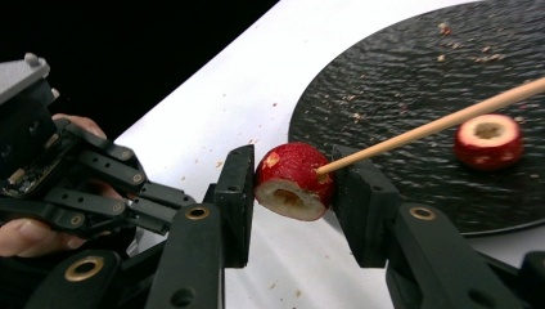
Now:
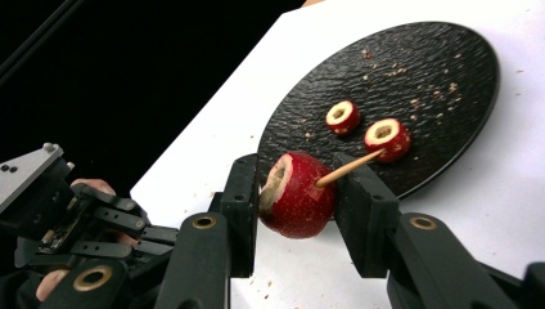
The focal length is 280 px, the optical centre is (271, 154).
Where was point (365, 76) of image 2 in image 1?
[441, 56]
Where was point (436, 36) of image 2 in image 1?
out of view
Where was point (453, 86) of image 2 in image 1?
out of view
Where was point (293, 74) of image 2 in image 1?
[332, 39]
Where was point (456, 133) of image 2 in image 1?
out of view
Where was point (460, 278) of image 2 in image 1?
on the gripper
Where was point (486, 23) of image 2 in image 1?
out of view
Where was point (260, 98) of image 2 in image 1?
[286, 61]
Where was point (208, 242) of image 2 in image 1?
on the gripper
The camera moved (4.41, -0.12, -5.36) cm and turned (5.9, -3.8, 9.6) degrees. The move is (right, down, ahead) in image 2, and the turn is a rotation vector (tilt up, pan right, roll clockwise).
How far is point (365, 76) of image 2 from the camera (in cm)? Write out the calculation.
In image 1: (441, 56)
Lens distortion: small
With the camera's turn undone = (441, 56) rotated by (-5.9, 3.8, -9.6) degrees = (444, 56)
Shift in x = 444 − 365 = 79 px
Pixels from centre = 444 − 271 = 173 px
Depth = (focal length × move right − pixels from centre × move ahead) / shift = (280 × 4.41 − 173 × (-5.36)) / 79 = (1234.8 − (-927.28)) / 79 = 2162.08 / 79 = 27.4 cm
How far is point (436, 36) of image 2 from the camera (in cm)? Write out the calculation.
In image 1: out of view, so can't triangulate
Depth ≈ 22.9 cm
